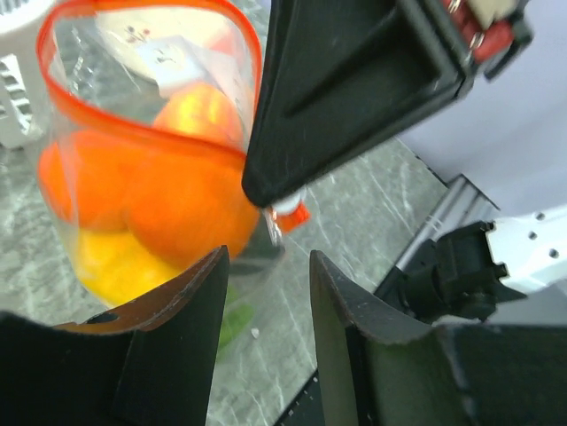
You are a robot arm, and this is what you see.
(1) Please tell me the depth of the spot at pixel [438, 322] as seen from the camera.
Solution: 17 inches
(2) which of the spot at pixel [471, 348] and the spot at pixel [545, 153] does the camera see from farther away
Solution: the spot at pixel [545, 153]
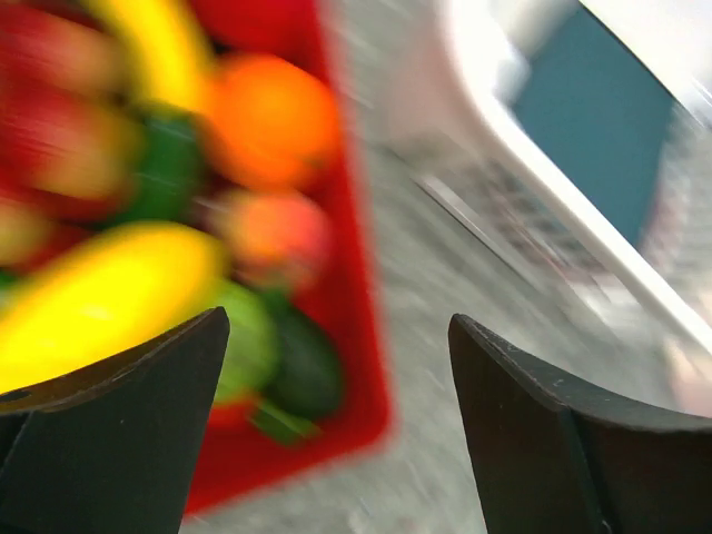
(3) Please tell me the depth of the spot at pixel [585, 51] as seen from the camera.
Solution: 14 inches
